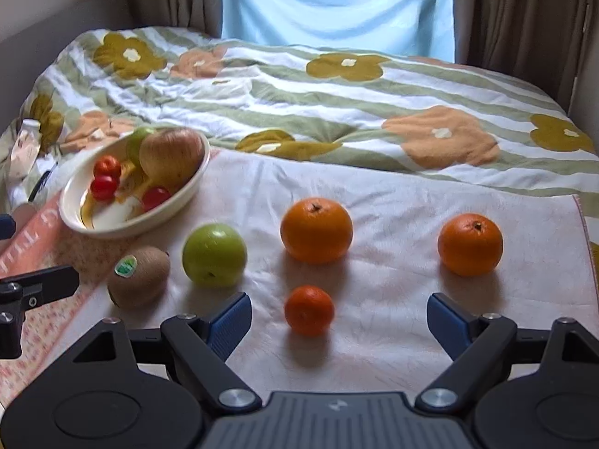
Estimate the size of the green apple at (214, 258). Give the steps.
Physical size ≈ 5.1 cm
Edge pixels: (214, 223), (214, 287)
Size in pixels = 287 - 223 = 64 px
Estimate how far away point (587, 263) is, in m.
0.272
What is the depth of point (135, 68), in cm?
104.5
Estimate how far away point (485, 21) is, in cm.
114.2
